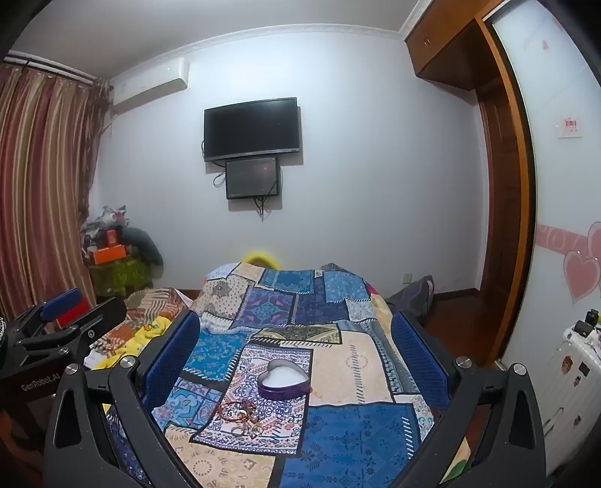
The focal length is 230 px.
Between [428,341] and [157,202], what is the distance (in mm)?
2078

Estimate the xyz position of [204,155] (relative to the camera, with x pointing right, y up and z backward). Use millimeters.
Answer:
(-656, 691, -1553)

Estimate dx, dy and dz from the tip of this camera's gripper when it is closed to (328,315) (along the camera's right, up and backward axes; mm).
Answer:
(132, -213, -698)

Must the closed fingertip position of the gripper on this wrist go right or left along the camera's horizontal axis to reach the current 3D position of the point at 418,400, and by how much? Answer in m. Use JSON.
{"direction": "right", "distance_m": 0.245}

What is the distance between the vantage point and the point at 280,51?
4.577ft

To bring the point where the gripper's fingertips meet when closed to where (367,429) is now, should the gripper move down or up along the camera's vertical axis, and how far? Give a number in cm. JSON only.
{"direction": "down", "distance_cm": 25.0}

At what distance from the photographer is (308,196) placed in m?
1.657

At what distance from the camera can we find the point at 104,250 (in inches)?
50.99

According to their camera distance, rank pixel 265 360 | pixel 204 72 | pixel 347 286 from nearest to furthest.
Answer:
pixel 265 360, pixel 347 286, pixel 204 72

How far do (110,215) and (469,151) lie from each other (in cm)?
313.3

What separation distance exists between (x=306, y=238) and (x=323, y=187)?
1.298 ft

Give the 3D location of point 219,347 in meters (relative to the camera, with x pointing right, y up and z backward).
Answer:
(-0.193, -0.261, -0.549)

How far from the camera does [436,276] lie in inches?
68.92

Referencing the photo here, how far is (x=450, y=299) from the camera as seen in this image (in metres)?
1.783

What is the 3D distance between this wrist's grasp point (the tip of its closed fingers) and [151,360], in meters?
0.081

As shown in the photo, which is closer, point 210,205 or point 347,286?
point 347,286

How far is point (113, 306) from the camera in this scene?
0.384ft

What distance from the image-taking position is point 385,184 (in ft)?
5.265

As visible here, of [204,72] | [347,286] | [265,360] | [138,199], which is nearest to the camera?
[265,360]

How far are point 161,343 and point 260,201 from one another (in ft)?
5.424

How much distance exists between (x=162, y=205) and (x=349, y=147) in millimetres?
1573

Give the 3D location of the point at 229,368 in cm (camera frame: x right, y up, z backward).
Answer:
(-14.2, -26.9, -45.9)

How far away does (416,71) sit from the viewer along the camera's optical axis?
132.4cm

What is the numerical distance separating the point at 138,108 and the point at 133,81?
300 mm

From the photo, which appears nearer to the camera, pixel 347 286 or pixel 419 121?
pixel 347 286

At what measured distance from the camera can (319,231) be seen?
5.613ft

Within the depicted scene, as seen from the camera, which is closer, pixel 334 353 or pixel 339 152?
pixel 334 353
